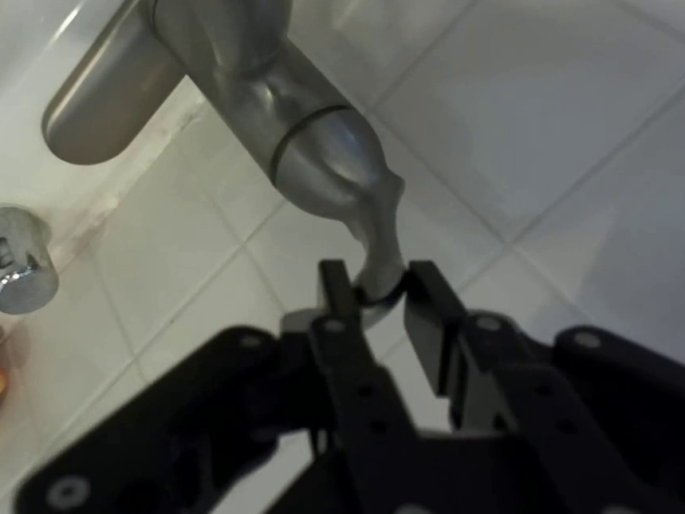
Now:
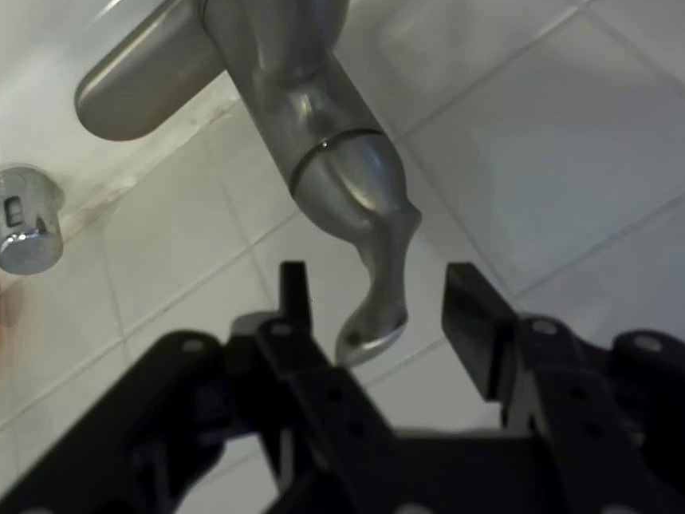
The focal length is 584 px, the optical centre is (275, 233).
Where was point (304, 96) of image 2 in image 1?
[266, 84]
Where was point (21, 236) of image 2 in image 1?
[15, 276]
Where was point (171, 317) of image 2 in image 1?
[177, 328]
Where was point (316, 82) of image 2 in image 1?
[276, 69]
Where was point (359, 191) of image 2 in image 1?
[338, 167]
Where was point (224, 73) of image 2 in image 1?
[185, 78]
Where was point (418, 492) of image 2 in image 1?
on the gripper
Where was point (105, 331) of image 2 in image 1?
[116, 354]
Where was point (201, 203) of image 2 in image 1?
[187, 211]
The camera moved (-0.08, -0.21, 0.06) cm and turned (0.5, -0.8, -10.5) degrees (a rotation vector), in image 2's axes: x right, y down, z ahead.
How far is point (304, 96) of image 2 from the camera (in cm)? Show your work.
Match in image 1: (266, 84)
Lens distortion: small
With the camera's turn undone = (266, 84) rotated by (-0.5, 0.8, 10.5) degrees = (301, 91)
Shift in y = 91 - 96 = -5 px, too small to triangulate
Depth ~ 25.6 cm
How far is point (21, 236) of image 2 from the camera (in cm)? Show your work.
Match in image 1: (15, 276)
Lens distortion: small
With the camera's turn undone = (15, 276) rotated by (-0.5, 0.8, 10.5) degrees = (21, 234)
Shift in y = 234 - 236 = -2 px, too small to triangulate
Depth ~ 36.9 cm
